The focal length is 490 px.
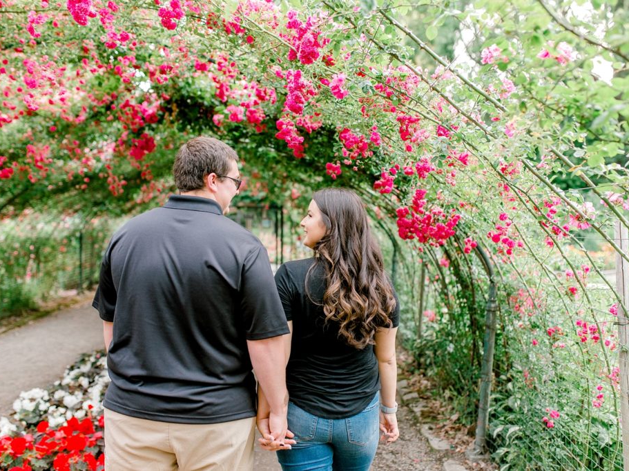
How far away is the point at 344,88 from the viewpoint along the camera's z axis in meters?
2.28

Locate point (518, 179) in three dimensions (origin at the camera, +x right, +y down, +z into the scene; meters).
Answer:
(0.96, -0.26, 2.26)

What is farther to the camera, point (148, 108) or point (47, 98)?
point (47, 98)

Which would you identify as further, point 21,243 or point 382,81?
point 21,243

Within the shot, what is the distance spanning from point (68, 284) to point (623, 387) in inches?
380

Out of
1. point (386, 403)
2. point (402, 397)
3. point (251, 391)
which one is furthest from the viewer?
point (402, 397)

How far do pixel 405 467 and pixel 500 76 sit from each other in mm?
2386

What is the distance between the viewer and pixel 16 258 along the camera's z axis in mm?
7308

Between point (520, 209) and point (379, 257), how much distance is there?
151cm

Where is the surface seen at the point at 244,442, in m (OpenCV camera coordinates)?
(-0.22, 0.64, 1.50)

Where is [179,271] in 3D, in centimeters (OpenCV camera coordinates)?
(-39, 10, 140)

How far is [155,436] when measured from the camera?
143 cm

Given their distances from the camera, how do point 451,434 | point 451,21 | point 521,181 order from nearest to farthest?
1. point 521,181
2. point 451,434
3. point 451,21

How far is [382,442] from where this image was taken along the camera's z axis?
135 inches

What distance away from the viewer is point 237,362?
1495mm

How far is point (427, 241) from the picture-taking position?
3.02 meters

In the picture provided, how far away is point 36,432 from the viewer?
3.16 m

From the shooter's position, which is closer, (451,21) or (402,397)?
(402,397)

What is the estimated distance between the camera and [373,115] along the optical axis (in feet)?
8.29

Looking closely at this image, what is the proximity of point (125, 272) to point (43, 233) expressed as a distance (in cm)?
793

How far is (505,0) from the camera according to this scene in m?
1.25

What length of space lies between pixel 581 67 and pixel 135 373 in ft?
4.82

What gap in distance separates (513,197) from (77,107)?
14.6 ft
